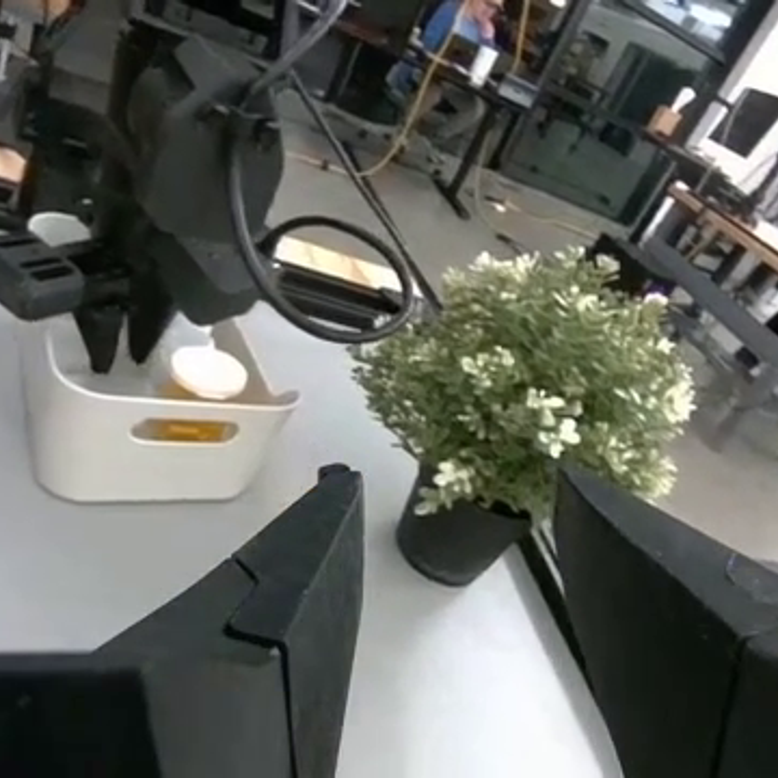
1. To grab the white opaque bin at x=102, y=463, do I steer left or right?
left
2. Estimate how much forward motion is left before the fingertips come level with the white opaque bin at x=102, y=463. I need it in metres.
0.231
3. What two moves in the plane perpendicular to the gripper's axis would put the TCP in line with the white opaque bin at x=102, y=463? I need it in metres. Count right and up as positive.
(-0.170, -0.113)
